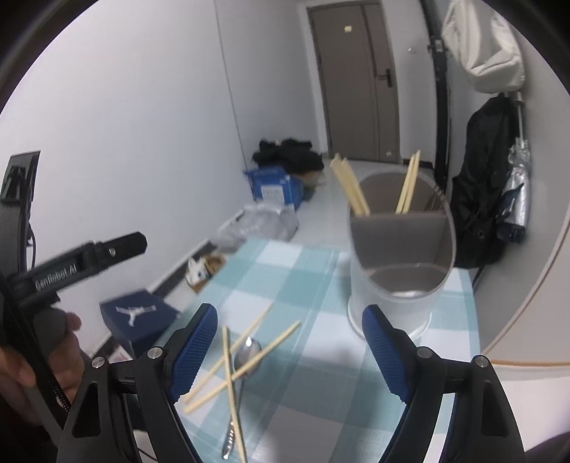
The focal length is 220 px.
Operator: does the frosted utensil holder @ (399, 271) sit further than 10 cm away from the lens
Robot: Yes.
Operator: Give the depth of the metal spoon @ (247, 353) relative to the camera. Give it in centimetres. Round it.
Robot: That's 24 cm.
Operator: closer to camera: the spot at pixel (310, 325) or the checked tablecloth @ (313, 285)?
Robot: The spot at pixel (310, 325), it seems.
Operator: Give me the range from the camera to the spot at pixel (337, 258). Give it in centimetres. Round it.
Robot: It's 37 cm away.
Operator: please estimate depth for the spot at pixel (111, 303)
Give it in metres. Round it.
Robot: About 0.65 m from the camera.
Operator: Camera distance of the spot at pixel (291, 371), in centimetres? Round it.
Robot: Its depth is about 22 cm.
